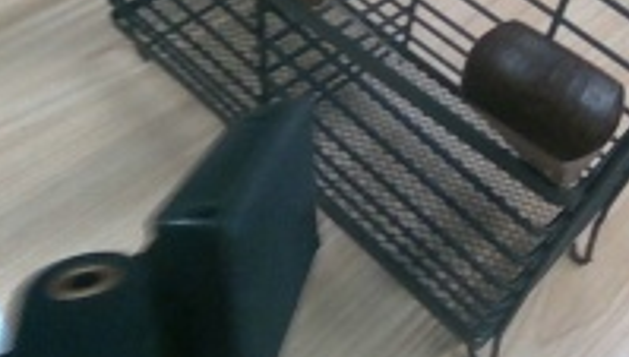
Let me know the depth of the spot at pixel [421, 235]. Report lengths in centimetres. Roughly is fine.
It's roughly 28 centimetres from the lens.

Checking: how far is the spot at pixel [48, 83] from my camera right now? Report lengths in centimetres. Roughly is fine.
Depth: 32 centimetres.

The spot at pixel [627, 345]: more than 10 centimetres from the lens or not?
yes

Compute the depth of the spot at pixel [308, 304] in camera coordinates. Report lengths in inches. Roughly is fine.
I'd estimate 10 inches.

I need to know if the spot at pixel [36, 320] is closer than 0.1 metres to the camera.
yes

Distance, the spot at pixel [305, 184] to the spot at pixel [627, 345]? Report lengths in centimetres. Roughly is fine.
Approximately 21 centimetres.

